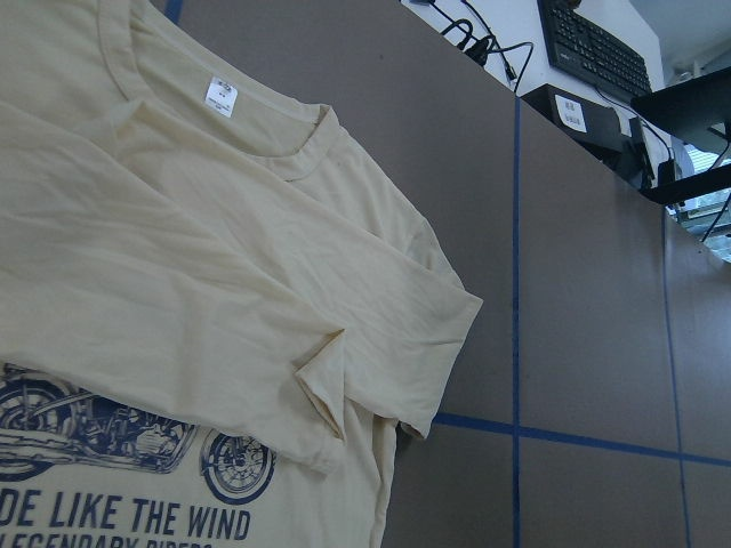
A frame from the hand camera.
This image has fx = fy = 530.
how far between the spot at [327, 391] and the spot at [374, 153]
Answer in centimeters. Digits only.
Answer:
21.6
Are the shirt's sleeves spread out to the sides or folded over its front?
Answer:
The sleeves are folded over the front of the shirt.
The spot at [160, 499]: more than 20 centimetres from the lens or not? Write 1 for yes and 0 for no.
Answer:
1
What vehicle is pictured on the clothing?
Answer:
A motorcycle is pictured on it.
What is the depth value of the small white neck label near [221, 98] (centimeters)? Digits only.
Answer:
37.8
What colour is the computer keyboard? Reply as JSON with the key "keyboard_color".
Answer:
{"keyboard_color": "black"}
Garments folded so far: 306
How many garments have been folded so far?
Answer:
306 garments
